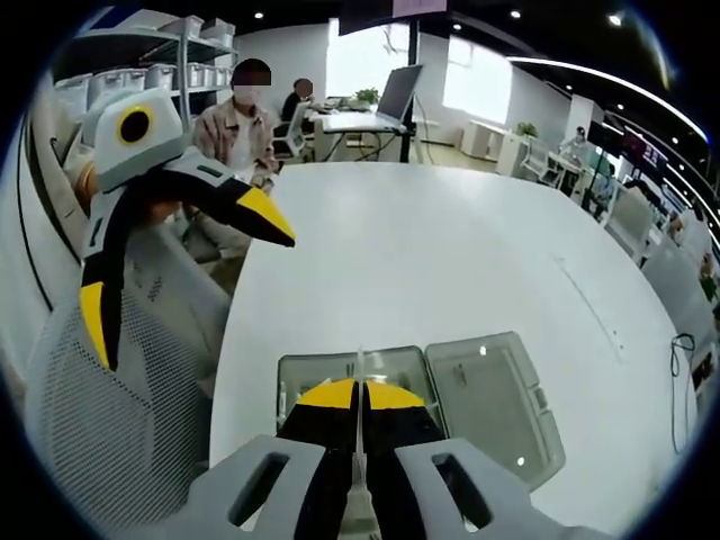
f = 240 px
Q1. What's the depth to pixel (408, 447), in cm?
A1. 5.5 cm

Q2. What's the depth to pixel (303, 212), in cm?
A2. 42.8 cm

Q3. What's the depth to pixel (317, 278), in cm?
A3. 30.2 cm

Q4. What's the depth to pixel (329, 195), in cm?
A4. 48.2 cm

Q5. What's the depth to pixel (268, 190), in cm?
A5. 98.4 cm

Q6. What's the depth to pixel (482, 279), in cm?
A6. 31.3 cm

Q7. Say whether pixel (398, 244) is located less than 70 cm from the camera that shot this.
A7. yes

